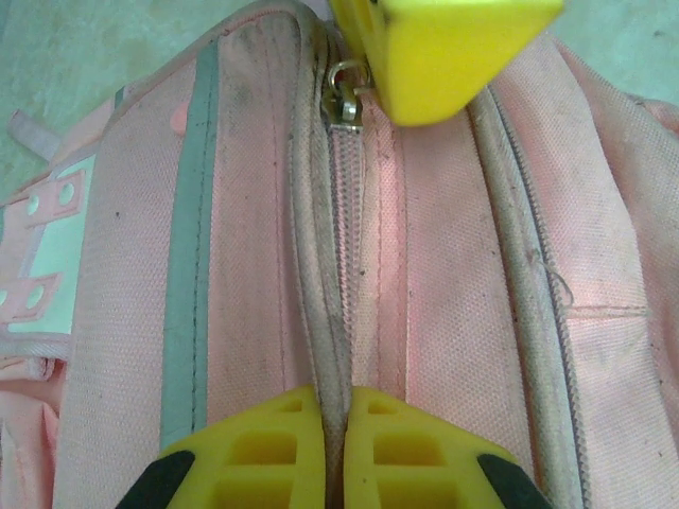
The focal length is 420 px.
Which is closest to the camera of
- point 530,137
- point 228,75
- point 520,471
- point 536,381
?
point 520,471

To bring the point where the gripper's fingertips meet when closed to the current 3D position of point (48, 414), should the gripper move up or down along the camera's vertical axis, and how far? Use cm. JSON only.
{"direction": "down", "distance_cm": 3.3}

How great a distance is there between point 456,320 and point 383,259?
22 mm

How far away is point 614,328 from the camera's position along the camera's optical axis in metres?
0.098

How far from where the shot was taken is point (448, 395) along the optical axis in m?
0.089

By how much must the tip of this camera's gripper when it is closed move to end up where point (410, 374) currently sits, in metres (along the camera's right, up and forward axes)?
(0.017, 0.008, 0.000)

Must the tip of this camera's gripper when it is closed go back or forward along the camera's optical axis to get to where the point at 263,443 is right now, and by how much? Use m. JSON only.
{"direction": "back", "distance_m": 0.021}

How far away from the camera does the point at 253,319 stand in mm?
104

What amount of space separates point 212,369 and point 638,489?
10.0 centimetres

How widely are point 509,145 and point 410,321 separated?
49 millimetres

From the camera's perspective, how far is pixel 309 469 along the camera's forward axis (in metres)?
0.061

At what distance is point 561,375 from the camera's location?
0.281ft

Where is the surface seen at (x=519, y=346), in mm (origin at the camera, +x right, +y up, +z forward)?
(39, -19, 87)

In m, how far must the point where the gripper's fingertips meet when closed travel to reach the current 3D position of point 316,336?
0.022

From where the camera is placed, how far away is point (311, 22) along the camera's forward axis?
10.8 centimetres

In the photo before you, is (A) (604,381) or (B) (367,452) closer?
(B) (367,452)

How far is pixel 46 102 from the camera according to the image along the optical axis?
0.445 m

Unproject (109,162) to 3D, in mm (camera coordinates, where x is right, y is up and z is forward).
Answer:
(-85, 36, 158)

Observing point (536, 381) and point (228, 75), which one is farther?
point (228, 75)

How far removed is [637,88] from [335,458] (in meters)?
0.227

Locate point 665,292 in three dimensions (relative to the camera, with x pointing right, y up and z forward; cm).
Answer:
(8.6, -0.9, 10.7)

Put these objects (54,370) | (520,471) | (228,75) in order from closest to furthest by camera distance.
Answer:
(520,471) < (228,75) < (54,370)

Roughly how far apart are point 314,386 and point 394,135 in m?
0.064

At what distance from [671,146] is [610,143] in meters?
0.016

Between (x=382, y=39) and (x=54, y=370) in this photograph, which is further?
(x=54, y=370)

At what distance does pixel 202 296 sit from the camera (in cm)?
10.8

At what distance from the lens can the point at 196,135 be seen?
125 millimetres
